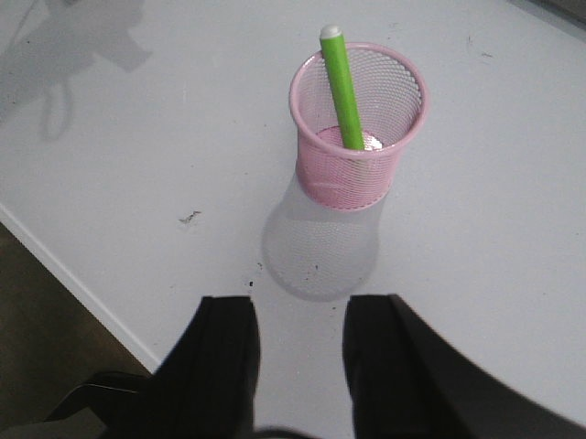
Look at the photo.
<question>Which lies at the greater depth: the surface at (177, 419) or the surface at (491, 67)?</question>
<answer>The surface at (491, 67)</answer>
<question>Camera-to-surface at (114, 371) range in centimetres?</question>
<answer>110.0 centimetres</answer>
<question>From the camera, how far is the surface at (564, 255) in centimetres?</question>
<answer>35.2 centimetres</answer>
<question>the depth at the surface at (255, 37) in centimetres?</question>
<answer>44.3 centimetres</answer>
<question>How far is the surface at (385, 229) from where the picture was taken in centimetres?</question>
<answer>36.2 centimetres</answer>
